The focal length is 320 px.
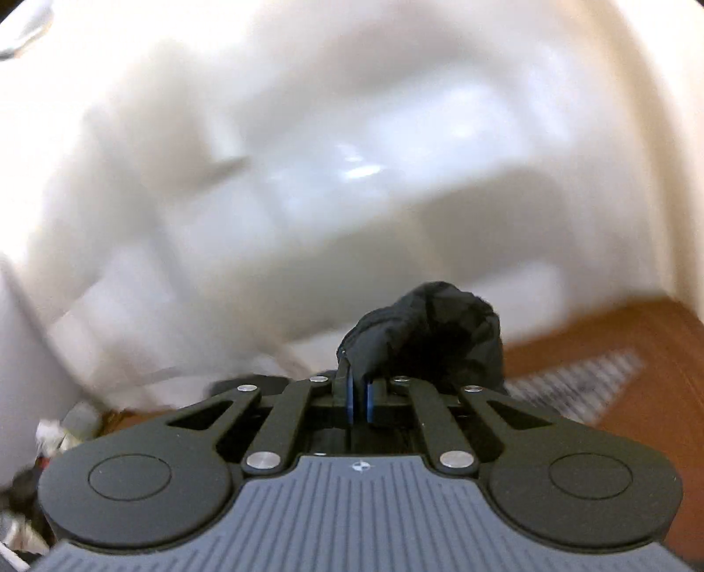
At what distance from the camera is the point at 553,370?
0.415 m

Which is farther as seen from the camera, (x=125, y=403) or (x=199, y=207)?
(x=125, y=403)

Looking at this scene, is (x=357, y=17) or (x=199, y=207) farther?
(x=199, y=207)

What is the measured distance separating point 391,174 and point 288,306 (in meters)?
0.293

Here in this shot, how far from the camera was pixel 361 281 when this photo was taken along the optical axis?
512 mm

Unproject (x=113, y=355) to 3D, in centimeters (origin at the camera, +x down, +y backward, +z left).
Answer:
(20.7, -82.9, 78.9)

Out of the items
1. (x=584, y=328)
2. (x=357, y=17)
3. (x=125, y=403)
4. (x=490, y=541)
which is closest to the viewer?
(x=490, y=541)

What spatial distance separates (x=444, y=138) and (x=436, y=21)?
174mm

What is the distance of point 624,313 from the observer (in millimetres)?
409

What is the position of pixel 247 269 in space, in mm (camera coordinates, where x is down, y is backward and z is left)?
(-39, -554, 192)

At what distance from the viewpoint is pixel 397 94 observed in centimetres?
37.1

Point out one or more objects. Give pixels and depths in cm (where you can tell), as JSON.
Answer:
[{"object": "white curtain", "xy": [307, 154], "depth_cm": 42.9}, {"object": "brown table", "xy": [650, 352]}]

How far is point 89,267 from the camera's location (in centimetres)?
65.9

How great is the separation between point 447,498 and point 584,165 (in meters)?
0.489

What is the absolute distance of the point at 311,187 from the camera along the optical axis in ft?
1.486

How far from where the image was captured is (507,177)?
39.0 centimetres

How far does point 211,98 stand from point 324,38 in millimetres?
200

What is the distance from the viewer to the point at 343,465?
0.185 ft
